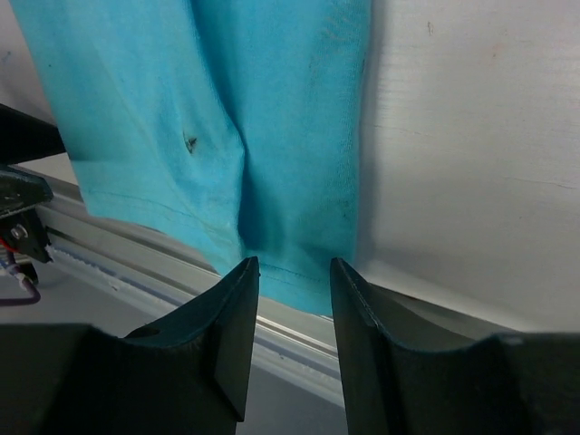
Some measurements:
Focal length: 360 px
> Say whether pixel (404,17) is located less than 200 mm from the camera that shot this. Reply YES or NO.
YES.
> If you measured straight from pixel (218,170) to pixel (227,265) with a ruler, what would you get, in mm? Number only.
52
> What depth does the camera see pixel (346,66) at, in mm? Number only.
114
